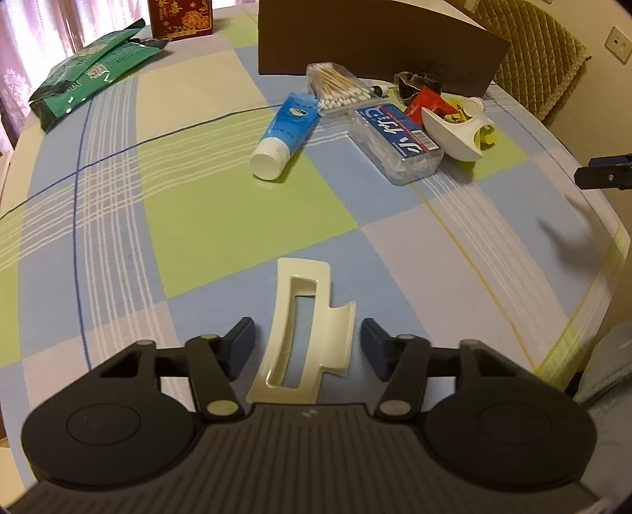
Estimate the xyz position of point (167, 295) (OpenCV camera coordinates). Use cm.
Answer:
(-9.3, 2.9, 17.7)

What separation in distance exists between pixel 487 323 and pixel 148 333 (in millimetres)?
235

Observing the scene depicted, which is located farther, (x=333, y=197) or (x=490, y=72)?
(x=490, y=72)

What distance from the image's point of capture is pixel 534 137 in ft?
1.09

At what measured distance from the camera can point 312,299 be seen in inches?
7.12

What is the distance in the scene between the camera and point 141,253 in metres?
0.19

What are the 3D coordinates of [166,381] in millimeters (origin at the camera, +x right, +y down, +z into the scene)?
(-86, 78, 150)

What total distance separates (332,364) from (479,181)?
0.788 feet

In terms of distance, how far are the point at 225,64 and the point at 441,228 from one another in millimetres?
336

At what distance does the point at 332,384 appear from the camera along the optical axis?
159mm

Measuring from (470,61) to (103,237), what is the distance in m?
0.47

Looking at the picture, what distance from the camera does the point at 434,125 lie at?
0.23 meters

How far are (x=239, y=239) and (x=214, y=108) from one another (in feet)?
0.55

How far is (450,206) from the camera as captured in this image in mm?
237

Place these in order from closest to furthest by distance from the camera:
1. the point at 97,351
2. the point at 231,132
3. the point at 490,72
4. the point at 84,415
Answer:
1. the point at 84,415
2. the point at 97,351
3. the point at 231,132
4. the point at 490,72

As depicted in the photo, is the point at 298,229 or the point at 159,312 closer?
the point at 159,312

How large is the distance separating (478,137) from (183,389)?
1.142 ft

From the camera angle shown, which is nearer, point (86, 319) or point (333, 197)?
point (86, 319)

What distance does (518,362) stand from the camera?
0.17 m

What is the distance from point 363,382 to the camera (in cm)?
16.1

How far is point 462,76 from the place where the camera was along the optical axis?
32.1 cm

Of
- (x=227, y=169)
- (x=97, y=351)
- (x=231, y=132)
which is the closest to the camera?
(x=97, y=351)

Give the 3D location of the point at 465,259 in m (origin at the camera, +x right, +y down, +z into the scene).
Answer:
(0.124, 0.007, 0.211)
